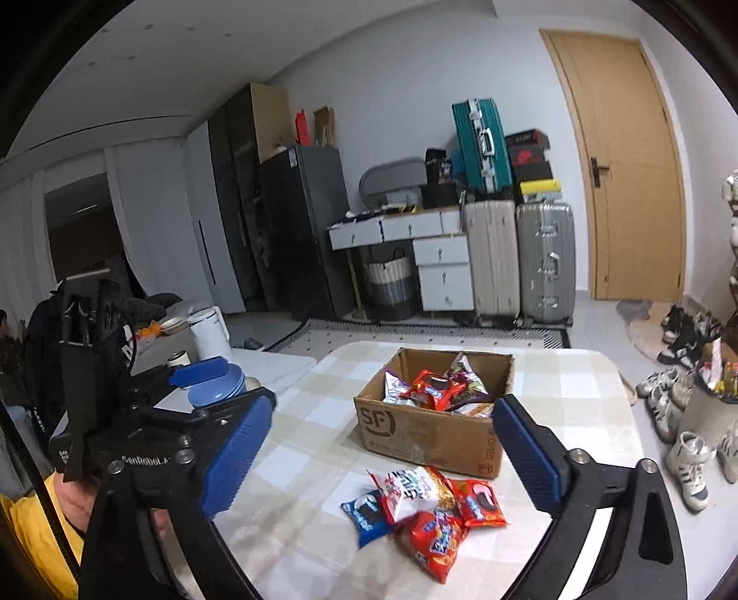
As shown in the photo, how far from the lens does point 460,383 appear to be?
0.435 meters

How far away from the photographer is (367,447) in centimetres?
45.0

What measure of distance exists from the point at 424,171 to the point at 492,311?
3.962ft

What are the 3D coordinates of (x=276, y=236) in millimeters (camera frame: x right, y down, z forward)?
(-1018, -804, 2470)

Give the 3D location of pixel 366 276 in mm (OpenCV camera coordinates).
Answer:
(-142, -361, 2298)

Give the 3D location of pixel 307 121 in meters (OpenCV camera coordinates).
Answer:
(-0.785, -2.074, 2.335)

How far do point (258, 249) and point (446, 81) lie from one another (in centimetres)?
247.3

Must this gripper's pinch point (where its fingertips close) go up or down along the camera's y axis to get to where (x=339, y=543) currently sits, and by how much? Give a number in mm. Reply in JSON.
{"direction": "down", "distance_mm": 258}

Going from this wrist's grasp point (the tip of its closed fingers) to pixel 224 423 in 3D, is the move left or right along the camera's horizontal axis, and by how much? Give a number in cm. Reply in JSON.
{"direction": "left", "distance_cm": 5.4}

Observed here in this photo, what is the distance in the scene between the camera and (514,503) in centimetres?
29.2

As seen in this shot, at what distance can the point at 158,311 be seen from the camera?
65.50 inches

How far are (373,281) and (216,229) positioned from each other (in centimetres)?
229.2

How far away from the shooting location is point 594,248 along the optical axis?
177.1 cm

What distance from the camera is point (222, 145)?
8.010 ft

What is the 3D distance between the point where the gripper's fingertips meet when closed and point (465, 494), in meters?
0.258

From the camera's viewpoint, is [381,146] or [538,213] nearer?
[538,213]

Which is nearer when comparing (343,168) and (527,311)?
(527,311)

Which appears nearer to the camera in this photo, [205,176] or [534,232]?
[534,232]

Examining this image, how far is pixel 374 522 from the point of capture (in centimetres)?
29.5

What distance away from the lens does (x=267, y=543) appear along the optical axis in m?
0.284

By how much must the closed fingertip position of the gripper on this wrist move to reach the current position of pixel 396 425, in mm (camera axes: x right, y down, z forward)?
(18, 115, 262)

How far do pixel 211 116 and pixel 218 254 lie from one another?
1876 millimetres

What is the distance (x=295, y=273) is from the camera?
2531 mm

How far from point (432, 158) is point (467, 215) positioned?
57.0 cm

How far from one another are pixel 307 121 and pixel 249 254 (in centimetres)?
159.8
